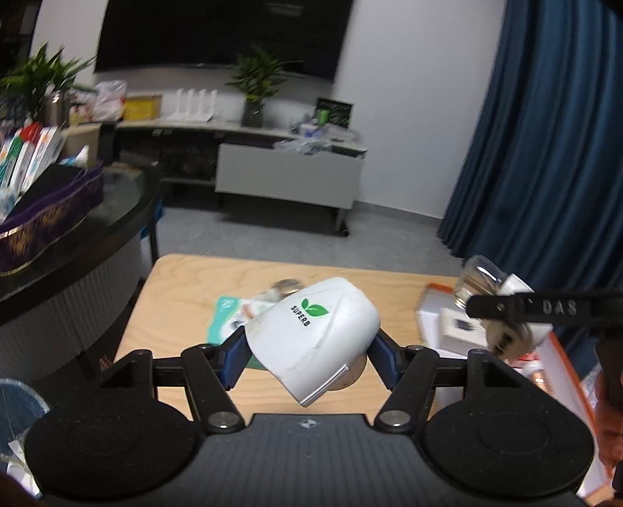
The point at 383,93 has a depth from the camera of 1.379 m.
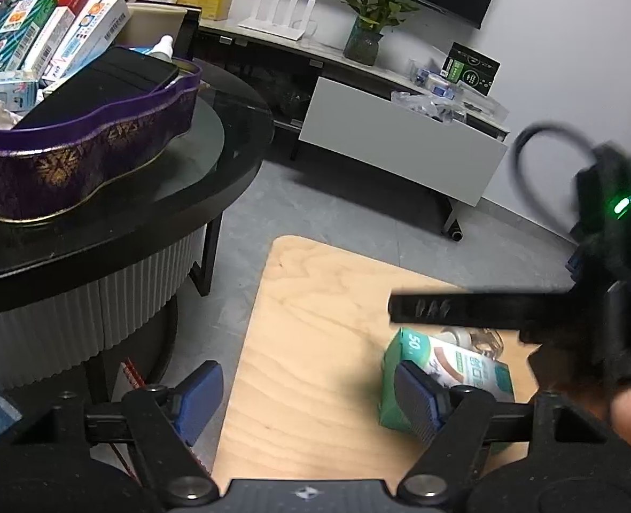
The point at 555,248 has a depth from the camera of 1.765 m.
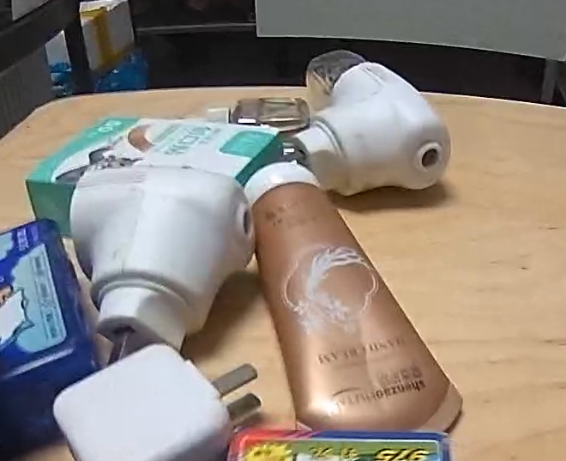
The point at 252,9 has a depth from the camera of 1.385 m.
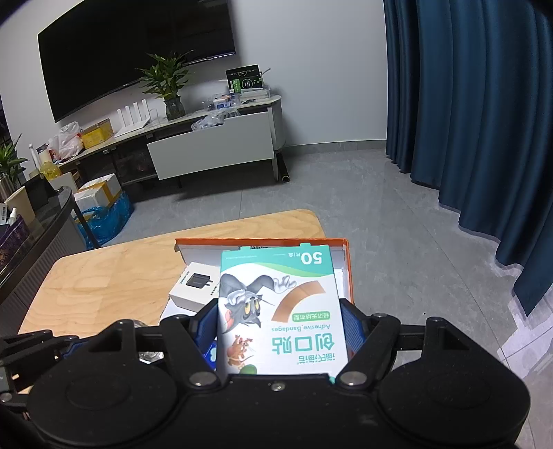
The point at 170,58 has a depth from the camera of 1.019 m.
